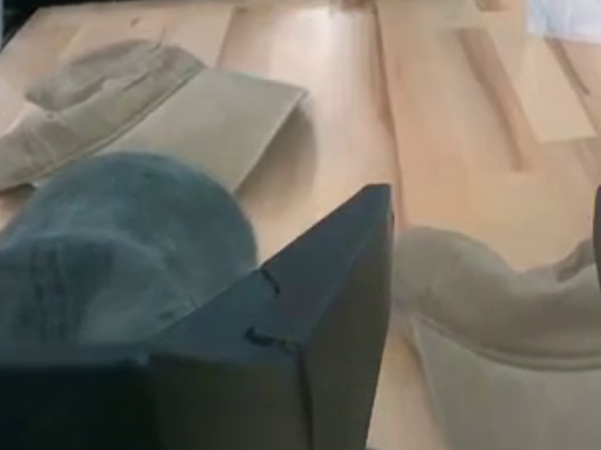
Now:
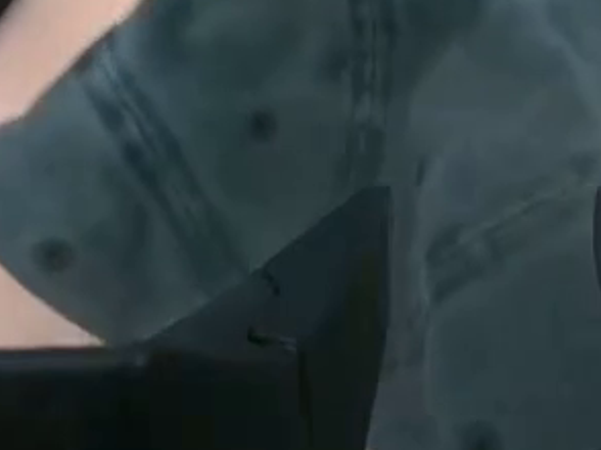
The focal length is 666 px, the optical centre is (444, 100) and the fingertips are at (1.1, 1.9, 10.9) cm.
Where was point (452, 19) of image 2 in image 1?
[97, 271]
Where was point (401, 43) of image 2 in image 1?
[69, 297]
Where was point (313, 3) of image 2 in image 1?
[6, 286]
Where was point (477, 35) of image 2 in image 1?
[114, 278]
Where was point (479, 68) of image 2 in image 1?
[120, 291]
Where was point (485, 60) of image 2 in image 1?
[123, 285]
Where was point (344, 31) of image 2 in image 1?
[29, 298]
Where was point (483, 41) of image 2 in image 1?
[119, 282]
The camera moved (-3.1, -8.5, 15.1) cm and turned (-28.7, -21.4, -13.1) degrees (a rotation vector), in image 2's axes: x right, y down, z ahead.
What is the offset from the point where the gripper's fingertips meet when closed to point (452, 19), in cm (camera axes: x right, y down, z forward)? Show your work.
Match in image 1: (97, 271)
Lens distortion: small
With the camera's turn undone = (97, 271) rotated by (28.7, 21.4, 13.1) degrees = (382, -120)
Disparity in y = -120 - 19 = -139 px
Pixels from centre = -120 - 100 = -220 px
Depth = (focal length · move down - pixels from centre · move ahead) / disparity = (666 · (-8.5) - (-220) · 15.1) / (-139) = (-5661 - (-3322)) / (-139) = -2339 / (-139) = 16.8 cm
Right of the camera = (x - centre x) · depth / focal length = (452 - 444) · 16.8 / 666 = 0.2 cm
Down from the camera = (y - centre y) · depth / focal length = (19 - 100) · 16.8 / 666 = -2.0 cm
Offset = (right, down, depth) - fingertips = (0.2, -2.0, 16.8) - (1.1, 1.9, 10.9) = (-0.9, -3.9, 5.9) cm
Is that point where the fingertips would close? no
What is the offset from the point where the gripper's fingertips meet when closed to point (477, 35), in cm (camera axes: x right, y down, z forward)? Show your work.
Match in image 1: (114, 278)
Lens distortion: small
With the camera's turn undone = (114, 278) rotated by (28.7, 21.4, 13.1) degrees = (395, -111)
Disparity in y = -111 - 35 = -146 px
Pixels from centre = -111 - 100 = -211 px
Depth = (focal length · move down - pixels from centre · move ahead) / disparity = (666 · (-8.5) - (-211) · 15.1) / (-146) = (-5661 - (-3186.1)) / (-146) = -2474.9 / (-146) = 17.0 cm
Right of the camera = (x - centre x) · depth / focal length = (477 - 444) · 17.0 / 666 = 0.8 cm
Down from the camera = (y - centre y) · depth / focal length = (35 - 100) · 17.0 / 666 = -1.7 cm
Offset = (right, down, depth) - fingertips = (0.8, -1.7, 17.0) - (1.1, 1.9, 10.9) = (-0.3, -3.6, 6.1) cm
Is that point where the fingertips would close? no
